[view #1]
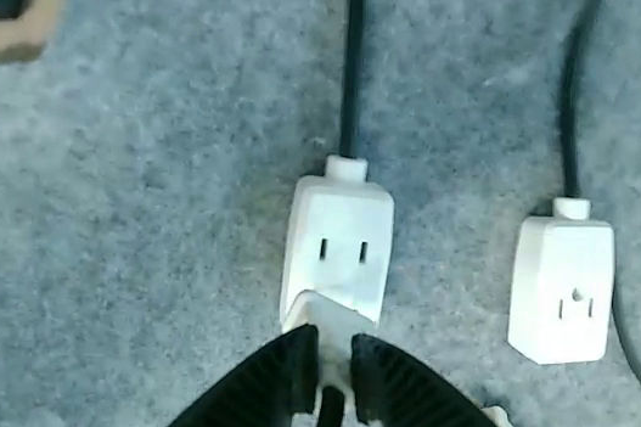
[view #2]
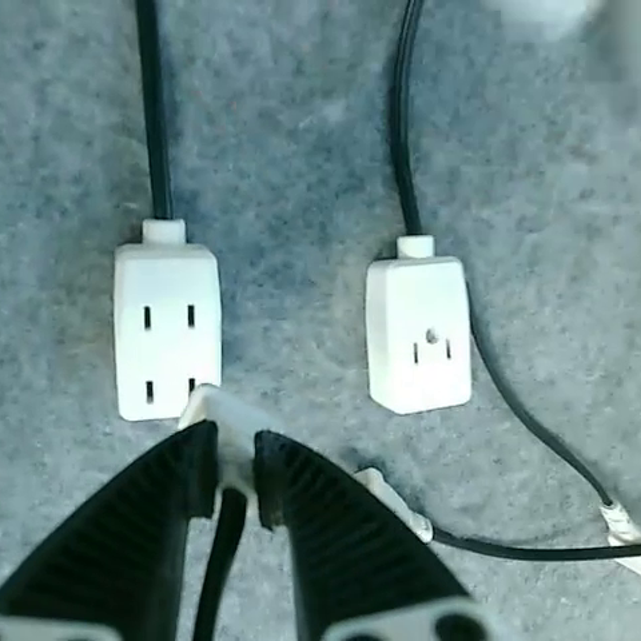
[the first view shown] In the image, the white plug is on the right.
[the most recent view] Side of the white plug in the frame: left.
